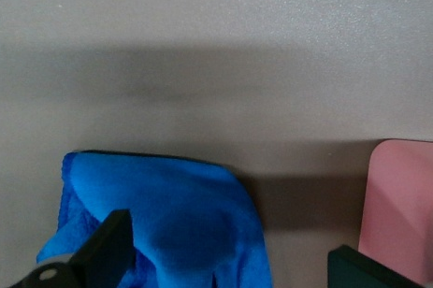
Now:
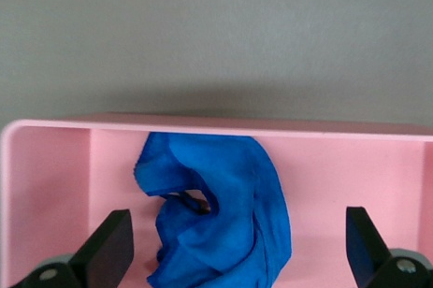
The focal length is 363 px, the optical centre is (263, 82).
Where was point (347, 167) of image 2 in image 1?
out of view
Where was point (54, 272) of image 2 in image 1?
on the gripper
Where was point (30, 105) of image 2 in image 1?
[277, 123]
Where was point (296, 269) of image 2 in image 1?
out of view
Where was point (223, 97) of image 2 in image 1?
out of view
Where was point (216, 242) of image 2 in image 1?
out of view
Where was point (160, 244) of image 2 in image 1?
out of view
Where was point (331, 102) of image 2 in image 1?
out of view
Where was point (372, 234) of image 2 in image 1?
on the gripper
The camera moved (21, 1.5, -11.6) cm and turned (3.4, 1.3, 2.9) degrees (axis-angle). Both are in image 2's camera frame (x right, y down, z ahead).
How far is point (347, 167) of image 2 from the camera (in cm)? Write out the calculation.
Same point in image 1: out of view, so can't triangulate
Estimated depth ≈ 32.9 cm
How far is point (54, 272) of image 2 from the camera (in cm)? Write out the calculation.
Same point in image 1: it moves with the camera, so can't triangulate
Estimated depth ≈ 10.4 cm
